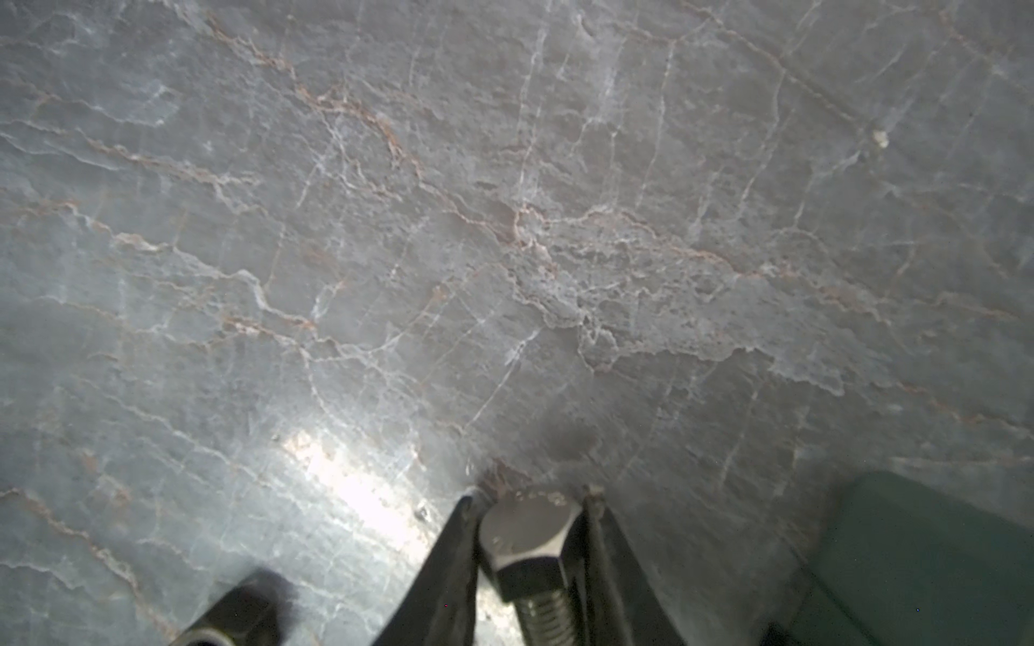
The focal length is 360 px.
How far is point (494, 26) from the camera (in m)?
0.096
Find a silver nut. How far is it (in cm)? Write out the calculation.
Pixel: (529, 536)
Endpoints: (482, 554), (582, 530)
Size in pixels = √((582 − 482)² + (554 − 530)²) = 103 px
Real size ≈ 2.4 cm
Distance from the camera = focal length × real size ÷ size in pixels = 360 × 2.4 ÷ 103 = 8.4 cm
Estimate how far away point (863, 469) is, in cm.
9.2
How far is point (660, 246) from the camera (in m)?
0.094
